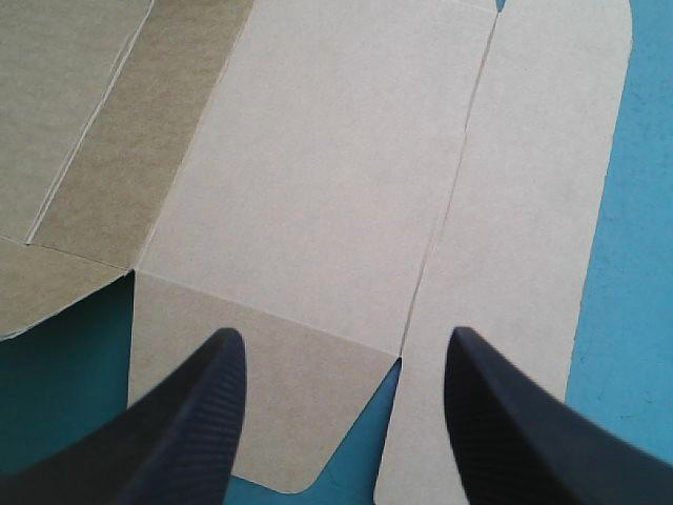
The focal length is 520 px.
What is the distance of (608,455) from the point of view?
0.071 meters

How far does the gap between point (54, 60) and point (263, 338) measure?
28.0 cm

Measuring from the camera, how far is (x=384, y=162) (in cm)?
37.4

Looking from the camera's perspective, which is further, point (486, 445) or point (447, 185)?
point (447, 185)

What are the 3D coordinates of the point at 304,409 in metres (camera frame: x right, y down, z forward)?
(-0.019, 0.113, 0.323)

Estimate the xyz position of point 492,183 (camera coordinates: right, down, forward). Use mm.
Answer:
(110, -31, 364)

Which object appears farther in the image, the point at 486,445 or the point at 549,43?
the point at 549,43

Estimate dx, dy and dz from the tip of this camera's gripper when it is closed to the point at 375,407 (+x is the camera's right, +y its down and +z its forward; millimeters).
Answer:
(24, 79, 201)

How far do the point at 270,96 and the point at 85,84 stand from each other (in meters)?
0.145

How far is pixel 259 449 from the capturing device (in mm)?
317

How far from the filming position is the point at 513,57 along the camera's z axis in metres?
0.395

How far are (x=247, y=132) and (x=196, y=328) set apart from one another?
0.147m

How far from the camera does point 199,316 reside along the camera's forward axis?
34.5cm

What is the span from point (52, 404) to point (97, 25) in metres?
0.290

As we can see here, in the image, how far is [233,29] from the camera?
41.7cm

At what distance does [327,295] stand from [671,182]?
246 mm

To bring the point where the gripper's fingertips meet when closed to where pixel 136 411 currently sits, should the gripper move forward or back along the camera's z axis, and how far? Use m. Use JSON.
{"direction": "back", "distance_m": 0.038}

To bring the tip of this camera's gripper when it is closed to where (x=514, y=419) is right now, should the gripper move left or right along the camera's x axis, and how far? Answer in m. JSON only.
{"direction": "right", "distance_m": 0.026}

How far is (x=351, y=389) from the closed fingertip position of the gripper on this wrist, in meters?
0.215

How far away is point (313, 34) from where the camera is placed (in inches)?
16.16

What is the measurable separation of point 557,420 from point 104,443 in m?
0.067

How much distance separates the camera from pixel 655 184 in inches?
14.05

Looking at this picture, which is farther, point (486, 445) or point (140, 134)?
point (140, 134)

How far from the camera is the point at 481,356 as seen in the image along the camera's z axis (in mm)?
103

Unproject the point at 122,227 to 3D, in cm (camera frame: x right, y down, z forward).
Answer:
(-15.0, 0.0, 36.7)
